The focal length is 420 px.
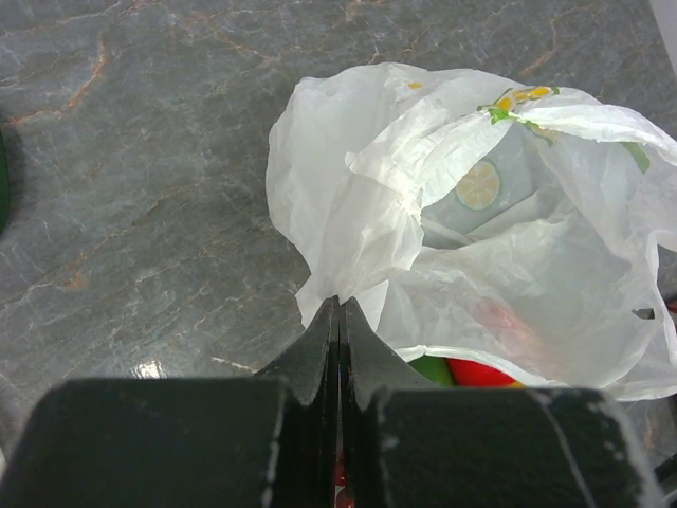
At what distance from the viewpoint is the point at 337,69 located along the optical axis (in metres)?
0.455

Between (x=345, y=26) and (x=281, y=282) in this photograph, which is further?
(x=345, y=26)

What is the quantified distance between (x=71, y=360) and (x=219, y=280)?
0.454ft

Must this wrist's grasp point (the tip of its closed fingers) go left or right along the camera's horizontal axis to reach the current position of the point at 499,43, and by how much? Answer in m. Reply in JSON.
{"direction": "right", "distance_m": 0.202}

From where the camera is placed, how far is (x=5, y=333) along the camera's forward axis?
1.106 feet

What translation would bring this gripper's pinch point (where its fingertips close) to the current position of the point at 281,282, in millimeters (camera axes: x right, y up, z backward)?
(-60, -8, -261)

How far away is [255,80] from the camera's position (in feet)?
1.396

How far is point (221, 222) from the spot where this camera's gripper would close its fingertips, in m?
0.280

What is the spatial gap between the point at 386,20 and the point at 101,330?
0.447 metres

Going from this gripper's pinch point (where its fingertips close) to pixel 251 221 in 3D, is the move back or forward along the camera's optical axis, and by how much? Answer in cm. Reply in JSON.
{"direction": "forward", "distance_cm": 25.9}

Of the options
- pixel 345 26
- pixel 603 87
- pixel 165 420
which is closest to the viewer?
pixel 165 420

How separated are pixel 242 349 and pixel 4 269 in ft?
0.685

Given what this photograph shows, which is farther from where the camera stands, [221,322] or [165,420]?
[221,322]

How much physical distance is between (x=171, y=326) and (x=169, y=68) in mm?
249

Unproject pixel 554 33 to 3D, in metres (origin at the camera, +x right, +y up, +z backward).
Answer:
(0.287, 0.304, -0.560)

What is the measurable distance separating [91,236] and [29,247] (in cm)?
4.8

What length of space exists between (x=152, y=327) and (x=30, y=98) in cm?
22.9

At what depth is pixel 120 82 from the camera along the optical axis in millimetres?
386

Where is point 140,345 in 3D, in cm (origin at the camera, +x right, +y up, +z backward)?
(-18.2, -8.0, -36.6)

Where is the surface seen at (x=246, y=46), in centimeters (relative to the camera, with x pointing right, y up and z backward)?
(-10.1, 21.7, -42.7)

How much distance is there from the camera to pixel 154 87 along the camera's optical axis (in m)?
0.395

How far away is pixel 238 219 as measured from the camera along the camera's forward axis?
40.4cm

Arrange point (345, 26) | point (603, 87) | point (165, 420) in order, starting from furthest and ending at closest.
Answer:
1. point (603, 87)
2. point (345, 26)
3. point (165, 420)

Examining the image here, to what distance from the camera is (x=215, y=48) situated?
41.7 centimetres

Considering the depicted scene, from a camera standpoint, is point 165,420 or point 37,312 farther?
point 37,312

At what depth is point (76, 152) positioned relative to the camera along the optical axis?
368mm

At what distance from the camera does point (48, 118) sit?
0.365 metres
